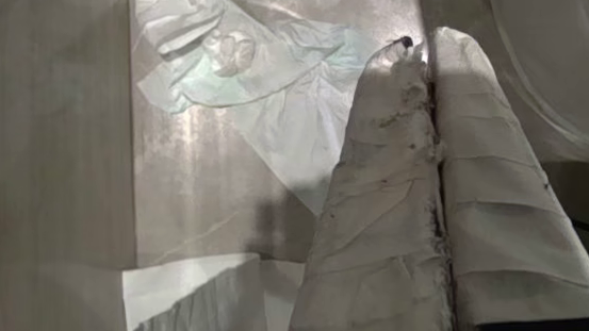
further back: the point at (60, 238) or the point at (176, 238) ... the point at (176, 238)
point-to-point distance the point at (60, 238)–the point at (150, 154) ... 15.9cm
farther of the point at (56, 330) and the point at (244, 187) ... the point at (244, 187)
greater camera distance (the point at (214, 155), the point at (41, 125)) ... the point at (214, 155)
Euclidean the point at (41, 125)–the point at (176, 238) ... 20.1cm
